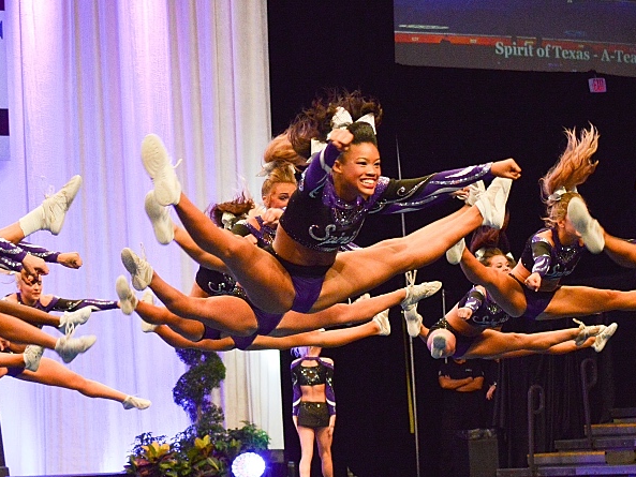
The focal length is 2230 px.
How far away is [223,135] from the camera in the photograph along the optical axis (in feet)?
68.6

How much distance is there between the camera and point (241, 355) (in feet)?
67.1

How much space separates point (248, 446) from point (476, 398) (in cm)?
258

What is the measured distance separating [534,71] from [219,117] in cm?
300

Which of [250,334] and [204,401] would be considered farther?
[204,401]

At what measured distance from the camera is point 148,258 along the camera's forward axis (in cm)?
2021

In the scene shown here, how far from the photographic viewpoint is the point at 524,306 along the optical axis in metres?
12.2

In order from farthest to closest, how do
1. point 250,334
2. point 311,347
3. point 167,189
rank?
point 311,347, point 250,334, point 167,189

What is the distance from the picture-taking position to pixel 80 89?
66.5 feet

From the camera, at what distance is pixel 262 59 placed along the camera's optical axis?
69.2 feet

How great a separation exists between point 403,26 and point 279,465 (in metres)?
4.50

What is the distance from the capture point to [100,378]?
64.7ft

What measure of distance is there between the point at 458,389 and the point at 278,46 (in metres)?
3.89

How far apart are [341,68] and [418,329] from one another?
7030mm

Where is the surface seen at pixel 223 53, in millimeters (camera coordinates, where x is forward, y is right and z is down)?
(20939, -886, -1742)

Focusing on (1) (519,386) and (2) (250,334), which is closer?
(2) (250,334)

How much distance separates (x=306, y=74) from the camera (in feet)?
68.3

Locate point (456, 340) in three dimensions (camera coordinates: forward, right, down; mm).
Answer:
(13233, 821, 605)

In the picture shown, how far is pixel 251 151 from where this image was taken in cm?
2100

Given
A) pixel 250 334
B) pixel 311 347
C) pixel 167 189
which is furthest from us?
pixel 311 347

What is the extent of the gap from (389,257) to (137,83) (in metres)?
9.96

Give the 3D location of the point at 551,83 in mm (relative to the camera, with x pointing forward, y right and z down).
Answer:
(21590, 2264, -1506)

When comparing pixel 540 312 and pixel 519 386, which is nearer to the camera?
pixel 540 312
